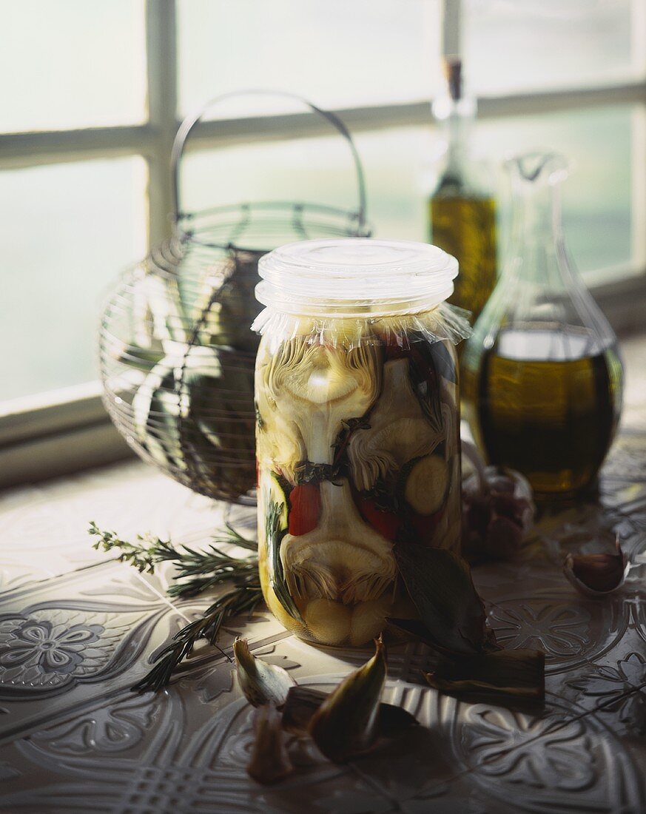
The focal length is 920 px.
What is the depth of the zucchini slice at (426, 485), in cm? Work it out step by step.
Edges: (427, 456), (427, 516)
Physical size ~ 3.9 cm
Size in the image = 516 - 456 = 60 px
Distance = focal length * physical size / size in the image = 920 * 3.9 / 60 = 59.8 cm
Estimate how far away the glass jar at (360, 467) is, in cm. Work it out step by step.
Edges: (358, 237), (358, 647)
Physical size ~ 26.2 cm
Size in the image = 647 - 237 = 410 px
Distance = focal length * physical size / size in the image = 920 * 26.2 / 410 = 58.8 cm
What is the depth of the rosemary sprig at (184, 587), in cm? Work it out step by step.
Edges: (93, 545), (257, 545)
Physical size ~ 12.6 cm
Size in the image = 257 - 93 = 164 px
Distance = focal length * physical size / size in the image = 920 * 12.6 / 164 = 70.7 cm
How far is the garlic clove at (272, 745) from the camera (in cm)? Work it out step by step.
Edges: (257, 709), (274, 784)
Physical size ~ 4.2 cm
Size in the image = sqrt((274 - 257)**2 + (784 - 709)**2) = 77 px
Distance = focal length * physical size / size in the image = 920 * 4.2 / 77 = 50.2 cm
